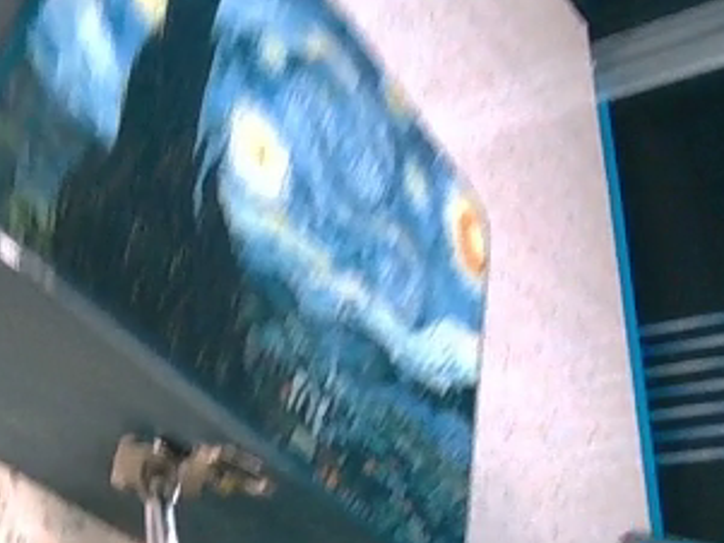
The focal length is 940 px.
Operator: Is the separation between the spot at column 58, row 178 and the camera under 25 cm? (Y/N)
Robot: Y
Operator: Where along the depth axis is the spot at column 626, row 342, counting from the camera, in cm? Round it. Leave out the unit.
Robot: 73
Operator: Looking at this photo, what's the depth of the spot at column 552, row 306, in cm? Round it. Leave out the unit.
Robot: 60
Operator: Quick check: how far is the spot at column 626, row 342 from the spot at column 292, row 150, in cm? Round it. Leave out the unit.
Robot: 57
Operator: Figure out whether the spot at column 292, row 150 or the spot at column 660, row 267 is nearer the camera.
Robot: spot at column 292, row 150
